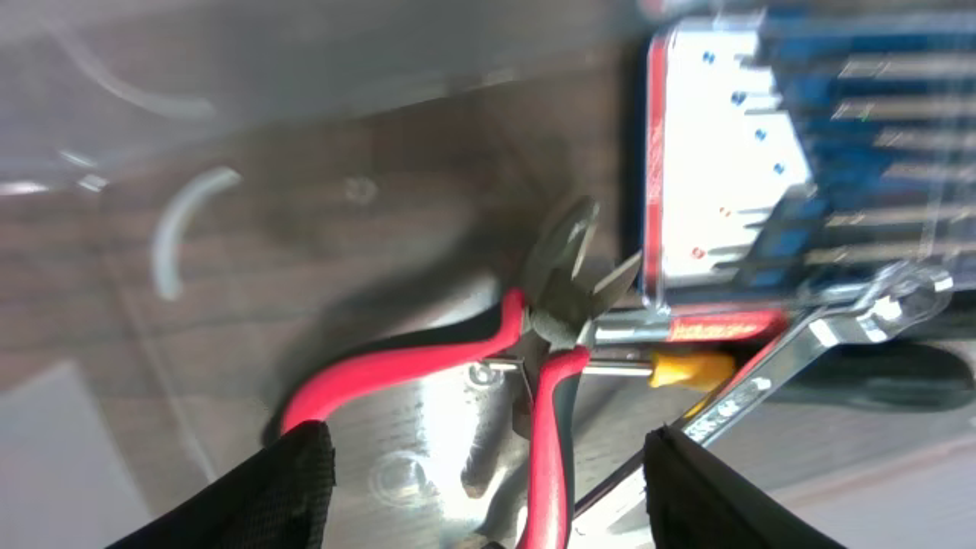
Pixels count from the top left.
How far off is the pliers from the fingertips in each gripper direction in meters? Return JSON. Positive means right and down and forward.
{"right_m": 0.015, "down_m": -0.014, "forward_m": 0.031}
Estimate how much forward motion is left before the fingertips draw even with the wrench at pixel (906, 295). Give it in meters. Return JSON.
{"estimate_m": 0.034}
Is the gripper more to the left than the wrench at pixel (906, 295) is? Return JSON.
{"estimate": true}
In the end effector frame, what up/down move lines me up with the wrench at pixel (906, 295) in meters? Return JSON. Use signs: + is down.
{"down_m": -0.016}
